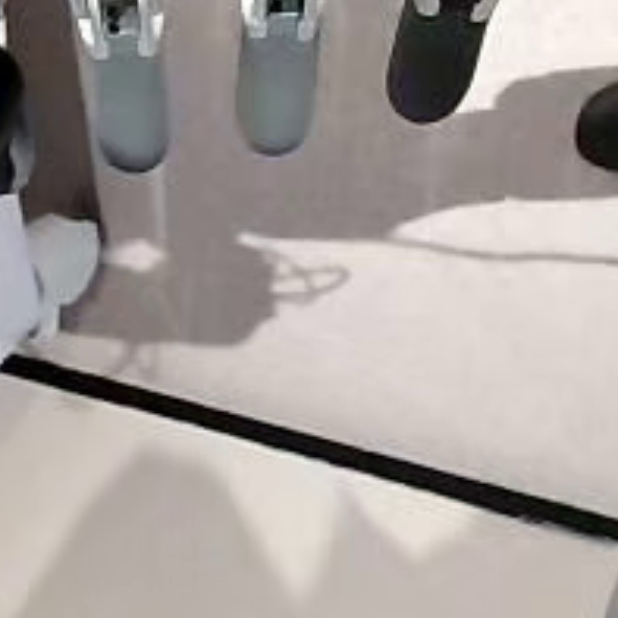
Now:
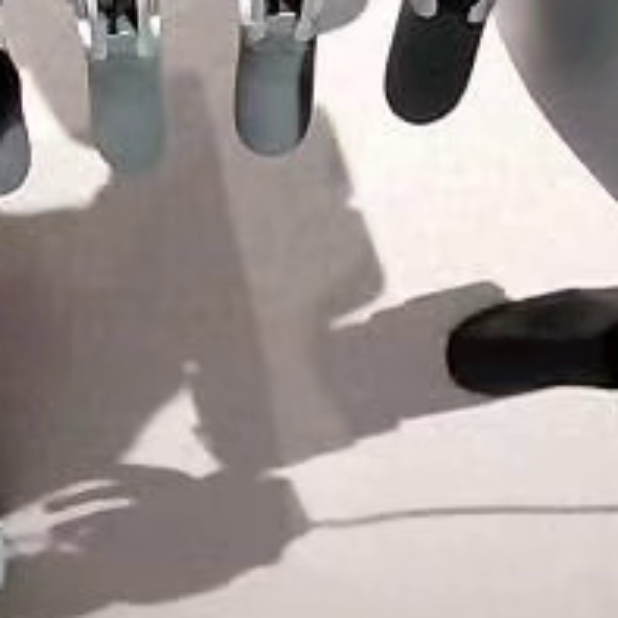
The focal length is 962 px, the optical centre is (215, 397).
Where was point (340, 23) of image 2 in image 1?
out of view
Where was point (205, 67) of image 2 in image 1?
out of view
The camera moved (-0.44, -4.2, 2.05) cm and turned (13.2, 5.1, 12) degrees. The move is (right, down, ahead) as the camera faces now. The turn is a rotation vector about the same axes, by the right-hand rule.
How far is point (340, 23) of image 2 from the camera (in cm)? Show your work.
Same point in image 1: out of view, so can't triangulate
Depth by eye: about 64.4 cm
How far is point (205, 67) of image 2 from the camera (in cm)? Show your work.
Same point in image 1: out of view, so can't triangulate
Depth by eye: about 67.6 cm
